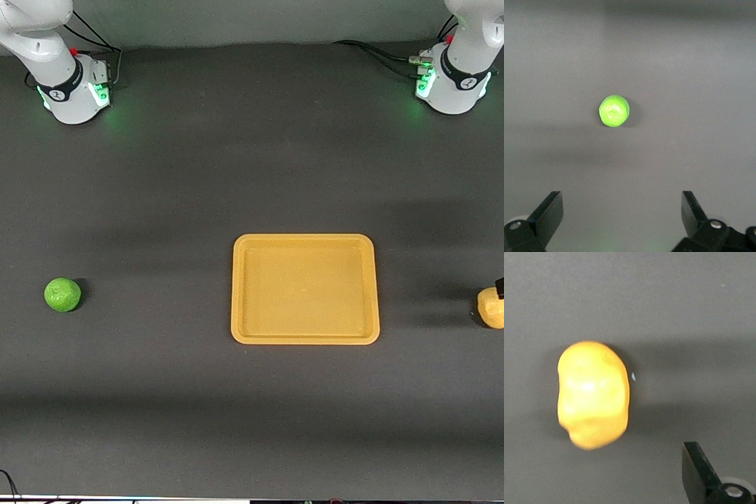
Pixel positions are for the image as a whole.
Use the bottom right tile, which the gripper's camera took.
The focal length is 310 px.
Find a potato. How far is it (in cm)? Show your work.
Location: (592, 405)
Edge pixels: (594, 341), (594, 448)
Apparent span = 448 − 341 = 107 px
Physical span ≈ 9.3 cm
Distance from the camera = focal length × physical span ÷ apparent span = 310 × 9.3 ÷ 107 = 26.9 cm
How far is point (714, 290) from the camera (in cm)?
28.6
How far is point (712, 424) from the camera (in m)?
0.306
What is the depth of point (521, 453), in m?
0.308
